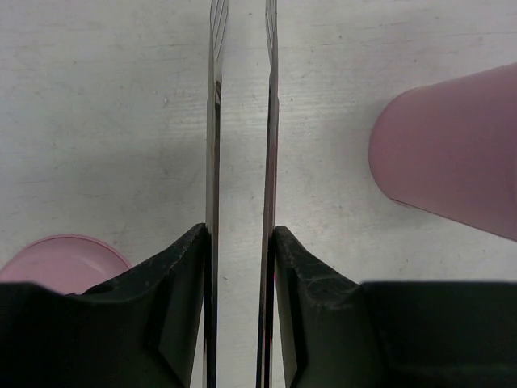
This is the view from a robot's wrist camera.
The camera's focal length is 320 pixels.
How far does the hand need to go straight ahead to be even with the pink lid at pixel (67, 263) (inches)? Something like 1.0 inches.
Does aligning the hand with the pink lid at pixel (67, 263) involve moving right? no
